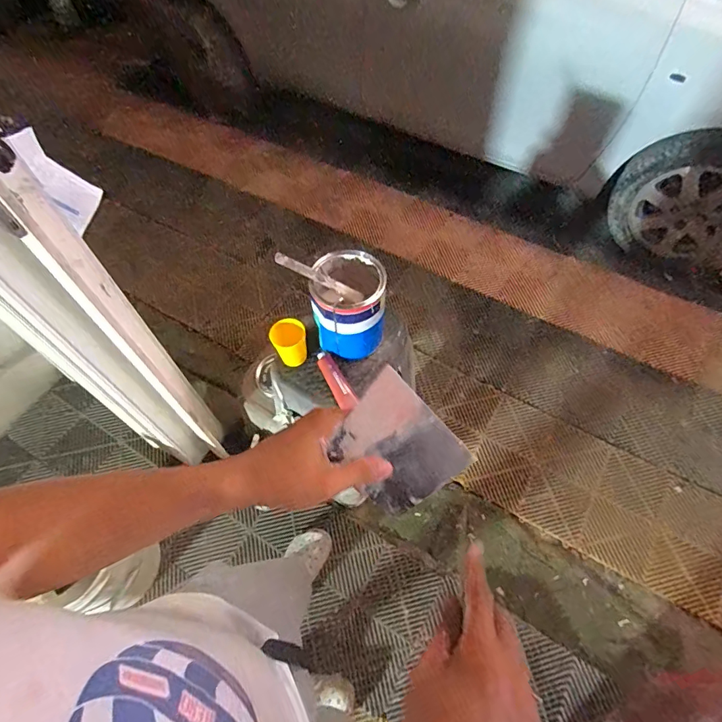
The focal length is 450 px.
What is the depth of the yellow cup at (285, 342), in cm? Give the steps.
Edges: (289, 317), (289, 367)
Real span ≈ 11.7 cm
Apparent span = 367 − 317 = 50 px
Depth = focal length × real span ÷ apparent span = 450 × 11.7 ÷ 50 = 105.3 cm
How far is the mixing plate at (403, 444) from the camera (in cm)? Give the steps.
Edges: (368, 385), (454, 478)
Real span ≈ 11.8 cm
Apparent span = √((454 − 368)² + (478 − 385)²) = 127 px
Depth = focal length × real span ÷ apparent span = 450 × 11.8 ÷ 127 = 41.8 cm
